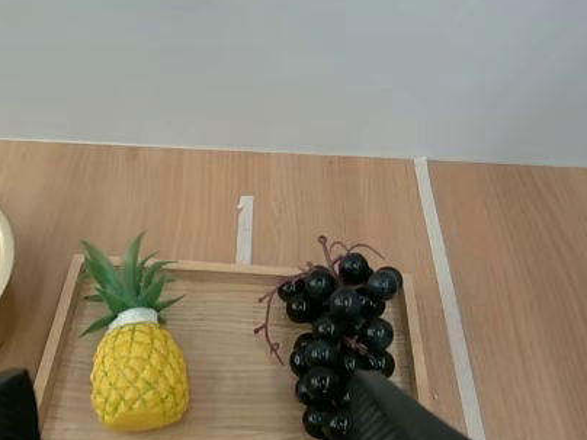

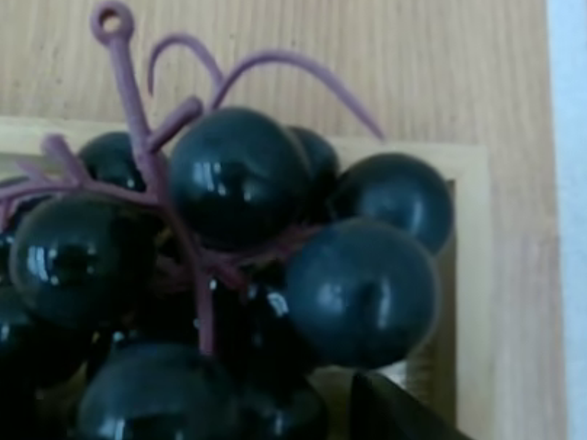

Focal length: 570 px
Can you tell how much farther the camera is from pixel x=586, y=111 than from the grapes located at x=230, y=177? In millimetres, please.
76 millimetres
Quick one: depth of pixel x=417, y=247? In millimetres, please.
80 millimetres
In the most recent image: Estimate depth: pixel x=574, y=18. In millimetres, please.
156 millimetres
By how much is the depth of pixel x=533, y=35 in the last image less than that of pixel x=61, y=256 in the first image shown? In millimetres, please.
294 millimetres
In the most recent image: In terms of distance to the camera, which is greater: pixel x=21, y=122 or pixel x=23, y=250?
Pixel x=21, y=122
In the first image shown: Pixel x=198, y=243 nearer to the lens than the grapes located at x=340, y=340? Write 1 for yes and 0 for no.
0
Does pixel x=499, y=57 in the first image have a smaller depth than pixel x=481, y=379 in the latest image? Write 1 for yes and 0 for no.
0
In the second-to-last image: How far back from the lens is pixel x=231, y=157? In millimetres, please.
533 millimetres
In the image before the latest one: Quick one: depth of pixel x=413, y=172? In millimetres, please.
538 millimetres
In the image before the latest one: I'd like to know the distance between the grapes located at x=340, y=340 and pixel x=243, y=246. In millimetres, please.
135 millimetres
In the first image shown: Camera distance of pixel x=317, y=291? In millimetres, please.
383 millimetres
